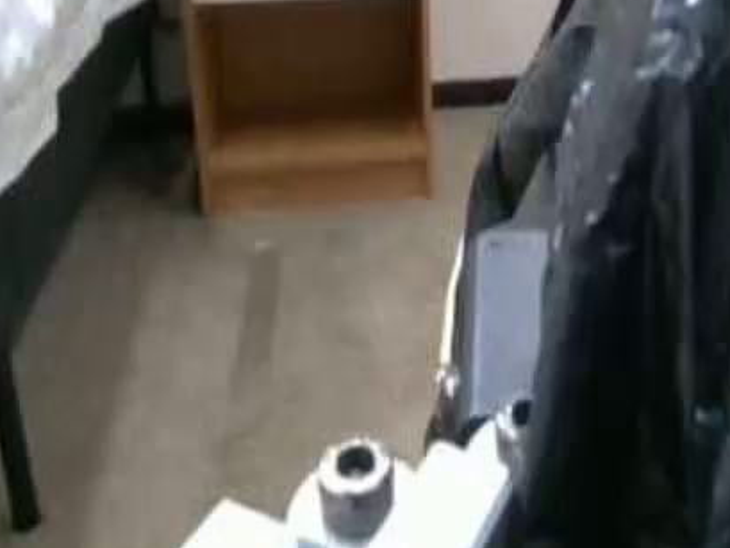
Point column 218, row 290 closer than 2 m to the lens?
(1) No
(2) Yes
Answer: 2
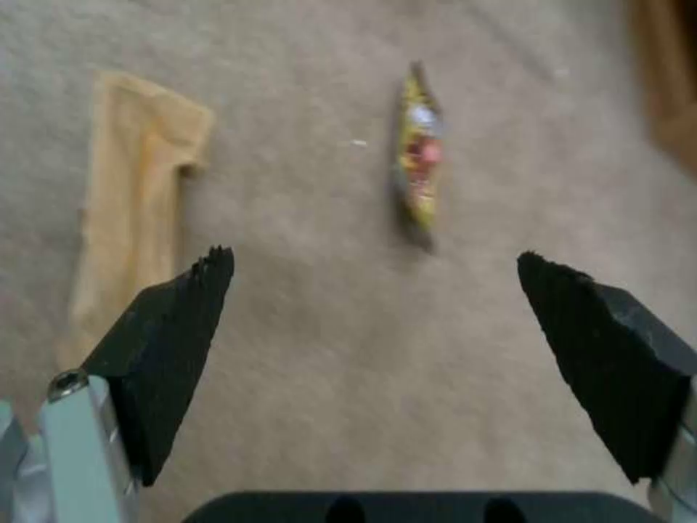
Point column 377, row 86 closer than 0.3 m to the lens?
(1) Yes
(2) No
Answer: 2
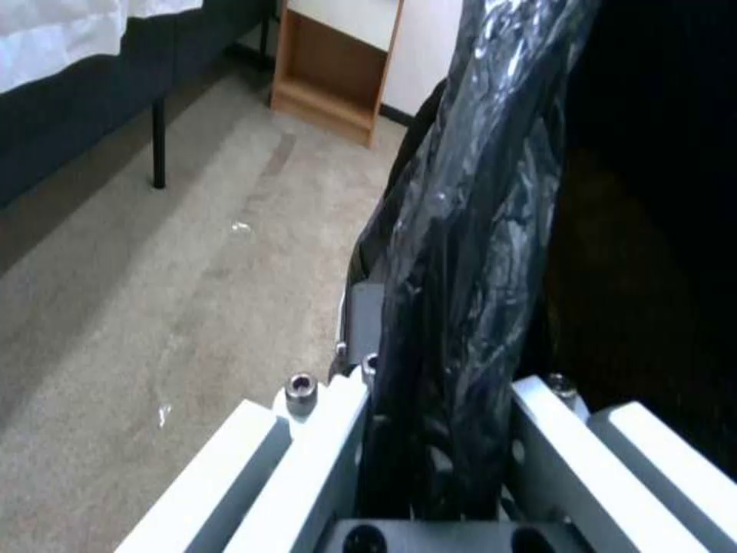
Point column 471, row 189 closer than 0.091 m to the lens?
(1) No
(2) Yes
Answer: 2
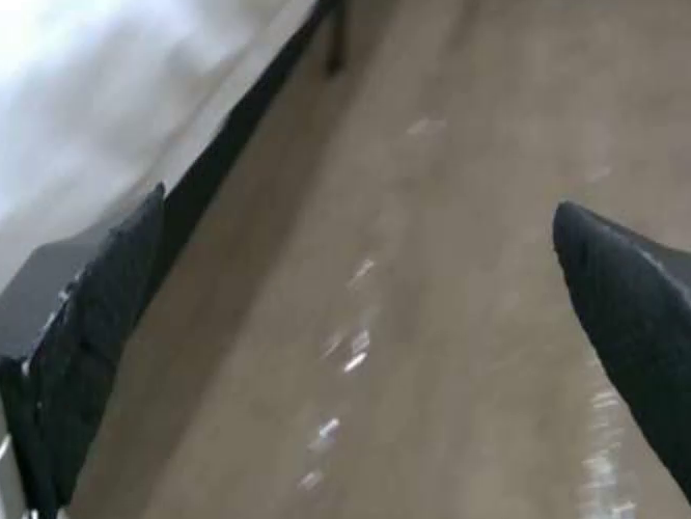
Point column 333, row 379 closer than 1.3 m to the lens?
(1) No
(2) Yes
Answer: 2
